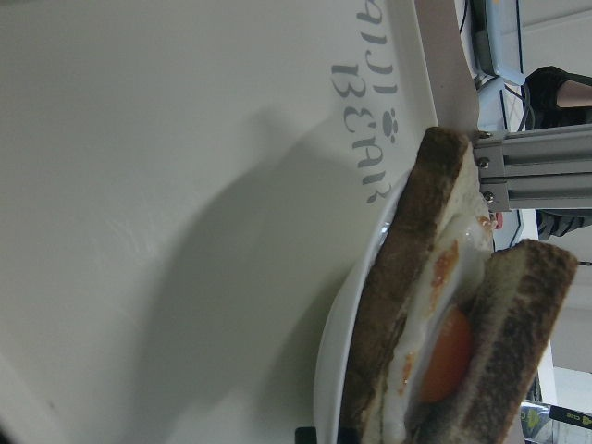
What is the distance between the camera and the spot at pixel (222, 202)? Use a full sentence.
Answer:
Measured from the camera, the spot at pixel (222, 202) is 0.157 meters away.
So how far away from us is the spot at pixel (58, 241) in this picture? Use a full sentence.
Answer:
Looking through the camera, the spot at pixel (58, 241) is about 0.114 meters away.
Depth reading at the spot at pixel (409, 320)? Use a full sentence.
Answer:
The scene depth at the spot at pixel (409, 320) is 0.147 meters.
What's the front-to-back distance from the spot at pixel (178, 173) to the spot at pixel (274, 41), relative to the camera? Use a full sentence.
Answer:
Relative to the camera, the spot at pixel (274, 41) is deeper than the spot at pixel (178, 173) by 0.036 meters.
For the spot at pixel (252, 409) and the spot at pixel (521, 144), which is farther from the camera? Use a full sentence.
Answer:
Checking the spot at pixel (252, 409) against the spot at pixel (521, 144), the farther from the camera turns out to be the spot at pixel (521, 144).
